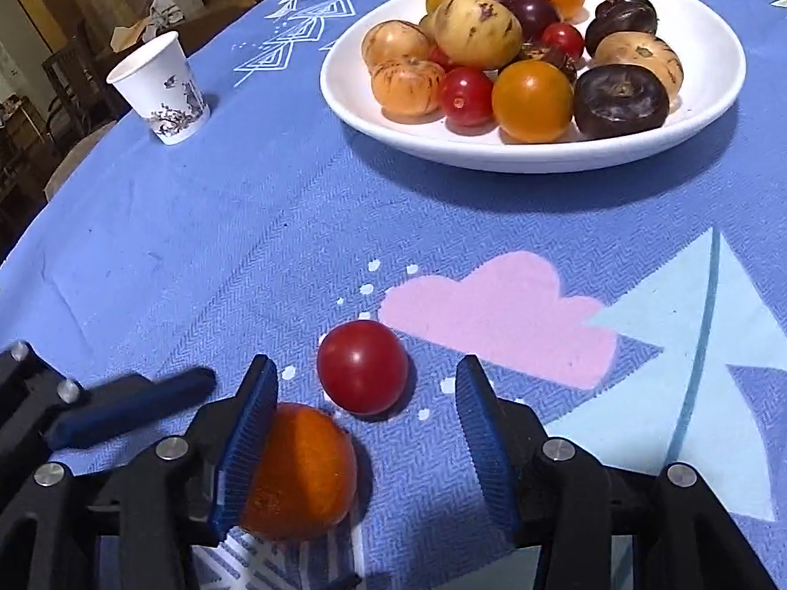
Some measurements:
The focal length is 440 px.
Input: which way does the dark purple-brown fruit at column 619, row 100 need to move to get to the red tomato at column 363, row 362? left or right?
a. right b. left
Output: b
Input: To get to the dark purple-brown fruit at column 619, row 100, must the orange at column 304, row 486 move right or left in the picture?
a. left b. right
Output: b
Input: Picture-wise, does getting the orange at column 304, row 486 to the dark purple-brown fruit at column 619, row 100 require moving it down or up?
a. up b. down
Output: a
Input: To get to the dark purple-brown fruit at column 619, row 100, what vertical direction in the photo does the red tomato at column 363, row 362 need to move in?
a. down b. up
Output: b
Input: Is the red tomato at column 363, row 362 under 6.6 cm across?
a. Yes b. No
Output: a
